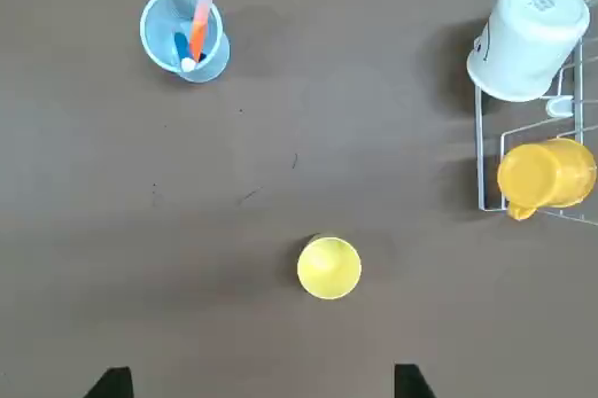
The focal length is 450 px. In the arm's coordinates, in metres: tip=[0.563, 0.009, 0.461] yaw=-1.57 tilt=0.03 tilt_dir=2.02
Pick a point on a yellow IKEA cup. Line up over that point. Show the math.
Yellow IKEA cup: at (329, 264)
Where the gripper would land: (294, 209)
Error right in the image ≈ 0.045 m
Error up in the image ≈ -0.058 m
Image right, in the arm's axes = (cos(yaw), sin(yaw)) = (cos(-1.57), sin(-1.57)) = (0.001, -1.000)
Image up, in the arm's axes = (-sin(yaw), cos(yaw)) = (1.000, 0.001)
Move = error right × image right + error up × image up = 0.045 × (0.001, -1.000) + (-0.058) × (1.000, 0.001) = (-0.058, -0.045) m
New position = tip + move = (0.563, 0.009) + (-0.058, -0.045) = (0.505, -0.036) m
Distance to move = √((-0.058)² + (-0.045)²) = 0.073 m
Lined up before the move (within 0.02 m)? 0.073 ≥ 0.02, so no
